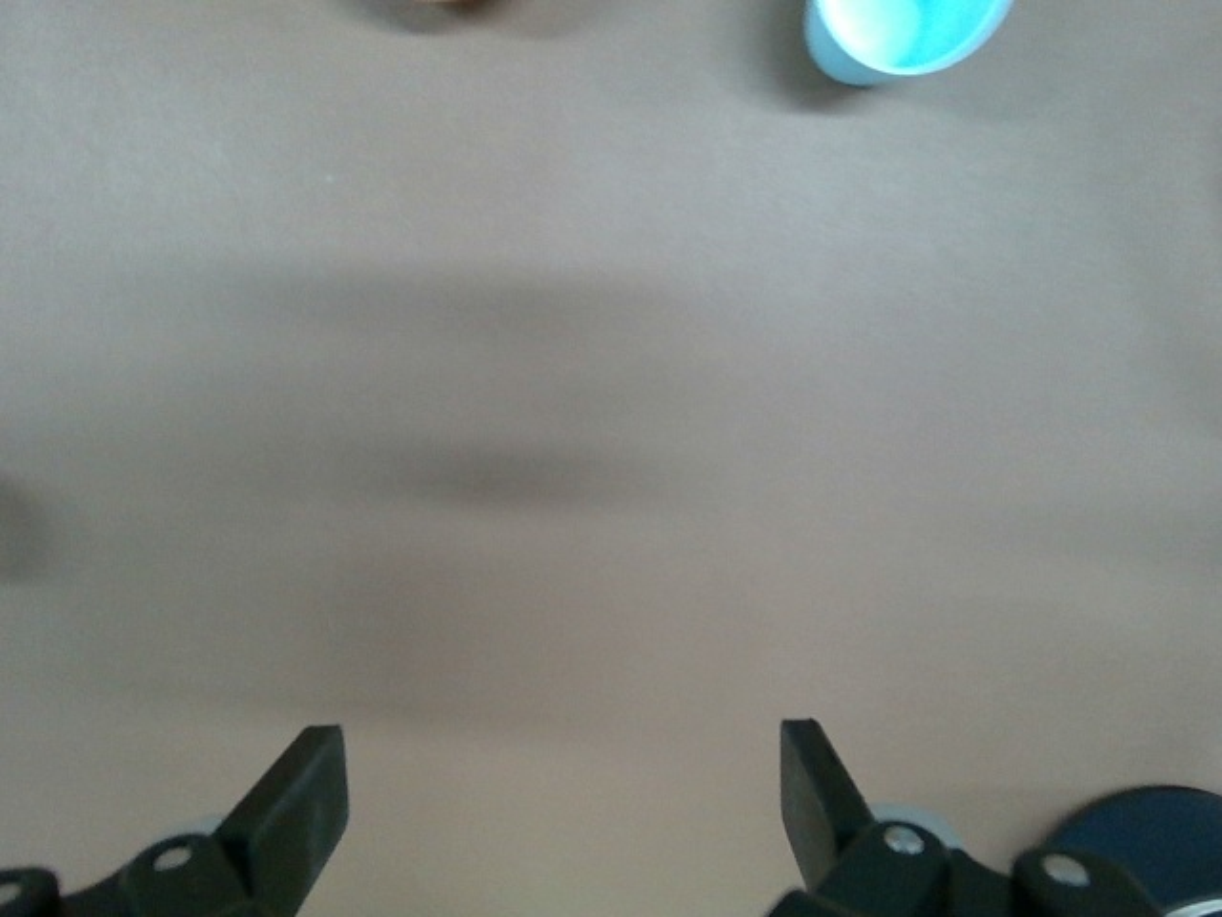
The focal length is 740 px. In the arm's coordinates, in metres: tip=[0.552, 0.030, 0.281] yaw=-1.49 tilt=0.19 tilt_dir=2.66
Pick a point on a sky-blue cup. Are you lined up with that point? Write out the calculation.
Sky-blue cup: pixel (867, 42)
Spot straight below the gripper: (641, 431)
Offset right in the image ≈ 0.109 m
Offset up in the image ≈ 0.197 m
Image right, in the arm's axes = (cos(yaw), sin(yaw)) = (cos(-1.49), sin(-1.49)) = (0.081, -0.997)
Image up, in the arm's axes = (-sin(yaw), cos(yaw)) = (0.997, 0.081)
Move = offset right * image right + offset up * image up = 0.109 * (0.081, -0.997) + 0.197 * (0.997, 0.081) = (0.205, -0.093) m
New position = tip + move = (0.552, 0.030) + (0.205, -0.093) = (0.757, -0.063) m
Distance to move = sqrt(0.205^2 + (-0.093)^2) = 0.225 m
Lined up (within 0.02 m)? 0.225 >= 0.02, so no
